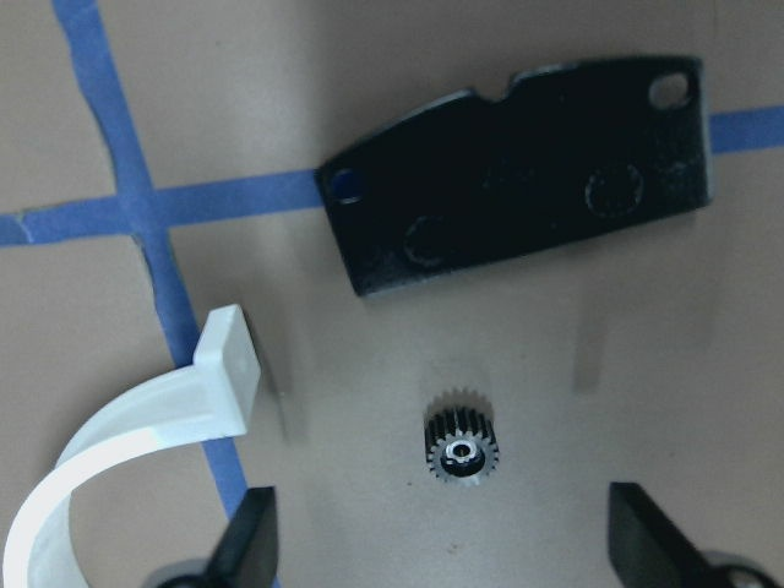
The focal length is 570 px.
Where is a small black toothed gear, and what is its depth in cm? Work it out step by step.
Pixel: (461, 446)
Opposite edges: (461, 407), (461, 484)
Apparent span = 484 − 407 = 77 px
Physical span ≈ 2.2 cm
Depth = focal length × physical span / apparent span = 570 × 2.2 / 77 = 16.3 cm
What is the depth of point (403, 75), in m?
0.13
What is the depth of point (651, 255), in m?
0.15
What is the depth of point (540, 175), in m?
0.13
